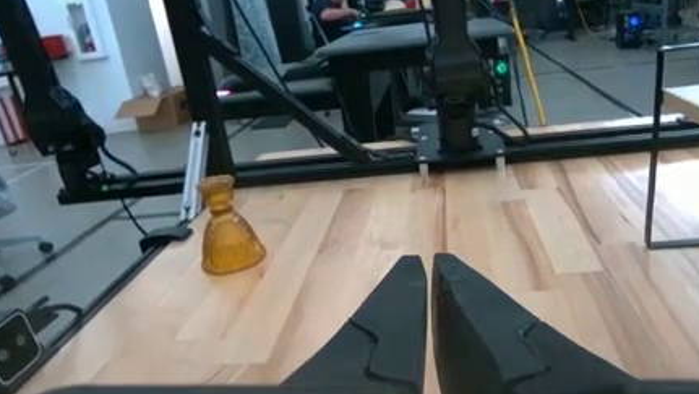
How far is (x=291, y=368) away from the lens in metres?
0.392

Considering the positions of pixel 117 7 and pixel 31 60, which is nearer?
pixel 31 60

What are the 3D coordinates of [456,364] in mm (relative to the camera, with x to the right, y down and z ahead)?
(17, 26, 81)

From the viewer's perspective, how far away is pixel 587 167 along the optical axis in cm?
67.3

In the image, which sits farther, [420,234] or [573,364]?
[420,234]

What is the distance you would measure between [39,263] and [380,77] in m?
2.364

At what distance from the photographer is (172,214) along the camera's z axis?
2.732ft

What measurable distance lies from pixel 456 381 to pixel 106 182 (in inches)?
34.88

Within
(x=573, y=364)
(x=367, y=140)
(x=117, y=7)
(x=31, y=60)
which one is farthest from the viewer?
(x=117, y=7)

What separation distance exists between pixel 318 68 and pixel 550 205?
2.859ft

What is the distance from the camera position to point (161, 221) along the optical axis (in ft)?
2.770

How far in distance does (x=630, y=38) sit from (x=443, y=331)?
5.467m

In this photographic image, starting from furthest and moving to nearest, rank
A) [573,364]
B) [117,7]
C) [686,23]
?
1. [117,7]
2. [686,23]
3. [573,364]

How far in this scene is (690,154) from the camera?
2.165ft

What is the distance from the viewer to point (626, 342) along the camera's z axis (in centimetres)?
35.6

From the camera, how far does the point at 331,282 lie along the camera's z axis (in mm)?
502

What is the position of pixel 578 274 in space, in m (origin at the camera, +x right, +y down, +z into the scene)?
(0.199, 0.067, 0.445)

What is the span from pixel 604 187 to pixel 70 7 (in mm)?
5500

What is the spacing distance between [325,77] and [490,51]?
16.34 inches

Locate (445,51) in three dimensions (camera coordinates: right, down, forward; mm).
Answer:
(127, -193, 682)

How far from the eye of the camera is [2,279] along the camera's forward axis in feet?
8.607

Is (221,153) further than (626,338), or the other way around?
(221,153)

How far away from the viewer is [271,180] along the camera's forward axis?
80.5cm
